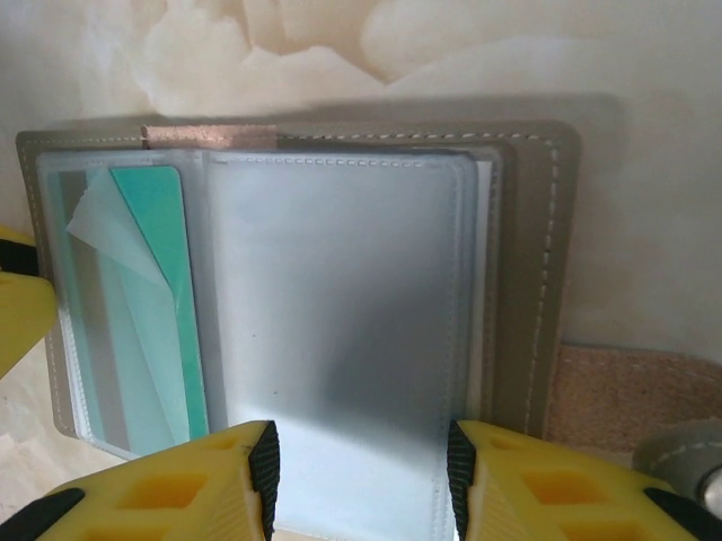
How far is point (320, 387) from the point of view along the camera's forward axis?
10.3cm

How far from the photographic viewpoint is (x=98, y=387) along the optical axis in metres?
0.143

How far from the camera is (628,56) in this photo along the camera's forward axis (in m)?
0.071

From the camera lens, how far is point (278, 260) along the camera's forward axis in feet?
0.330

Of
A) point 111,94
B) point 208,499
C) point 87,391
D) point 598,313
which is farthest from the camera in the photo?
point 87,391

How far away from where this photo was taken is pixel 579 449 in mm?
89

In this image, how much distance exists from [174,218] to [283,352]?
43 mm

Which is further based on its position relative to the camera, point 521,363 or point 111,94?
point 111,94

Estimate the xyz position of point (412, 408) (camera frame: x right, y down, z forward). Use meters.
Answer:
(0.011, 0.029, 0.095)

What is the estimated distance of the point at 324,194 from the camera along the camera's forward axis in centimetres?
9.3

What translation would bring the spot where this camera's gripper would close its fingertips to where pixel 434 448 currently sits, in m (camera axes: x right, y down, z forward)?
(0.015, 0.002, 0.003)

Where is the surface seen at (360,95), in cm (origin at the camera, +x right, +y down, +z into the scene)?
(0.0, -3.7, 9.1)

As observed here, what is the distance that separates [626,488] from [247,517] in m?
0.059

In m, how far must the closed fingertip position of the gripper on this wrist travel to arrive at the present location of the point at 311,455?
0.022

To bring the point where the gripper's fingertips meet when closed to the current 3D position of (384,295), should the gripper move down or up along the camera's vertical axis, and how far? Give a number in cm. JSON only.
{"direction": "up", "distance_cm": 3.1}

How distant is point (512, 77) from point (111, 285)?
11.5 centimetres

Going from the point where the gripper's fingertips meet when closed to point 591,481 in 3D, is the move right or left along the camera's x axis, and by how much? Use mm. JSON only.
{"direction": "right", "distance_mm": 34}

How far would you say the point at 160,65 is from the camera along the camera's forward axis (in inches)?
4.37

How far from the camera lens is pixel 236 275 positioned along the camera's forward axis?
0.106 metres

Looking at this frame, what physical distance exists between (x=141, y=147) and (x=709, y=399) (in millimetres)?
136

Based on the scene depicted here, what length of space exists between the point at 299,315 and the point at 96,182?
6.9 cm

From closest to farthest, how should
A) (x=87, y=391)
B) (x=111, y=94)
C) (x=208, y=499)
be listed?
(x=208, y=499) < (x=111, y=94) < (x=87, y=391)

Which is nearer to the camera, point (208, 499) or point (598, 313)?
point (208, 499)

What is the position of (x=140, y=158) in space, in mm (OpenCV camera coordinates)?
(-56, -29, 111)

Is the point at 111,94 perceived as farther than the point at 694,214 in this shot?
Yes

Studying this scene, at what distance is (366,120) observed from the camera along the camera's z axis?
9.2 centimetres

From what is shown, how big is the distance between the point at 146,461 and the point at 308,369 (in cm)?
4.0
